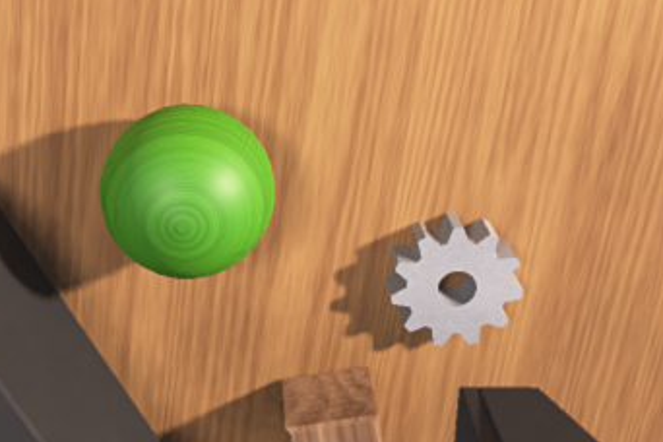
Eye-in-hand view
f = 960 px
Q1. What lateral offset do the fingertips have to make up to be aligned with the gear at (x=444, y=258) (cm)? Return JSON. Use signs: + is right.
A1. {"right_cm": 5.2}

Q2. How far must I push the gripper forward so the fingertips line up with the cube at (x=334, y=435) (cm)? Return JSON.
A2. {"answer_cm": 7.9}

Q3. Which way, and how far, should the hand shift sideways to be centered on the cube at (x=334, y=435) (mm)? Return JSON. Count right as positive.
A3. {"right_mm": 28}

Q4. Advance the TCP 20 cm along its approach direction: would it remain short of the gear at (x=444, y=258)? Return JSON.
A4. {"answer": false}

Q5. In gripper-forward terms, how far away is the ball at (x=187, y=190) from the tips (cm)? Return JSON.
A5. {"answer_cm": 6.7}

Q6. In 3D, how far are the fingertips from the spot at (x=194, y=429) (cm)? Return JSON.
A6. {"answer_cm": 12.7}

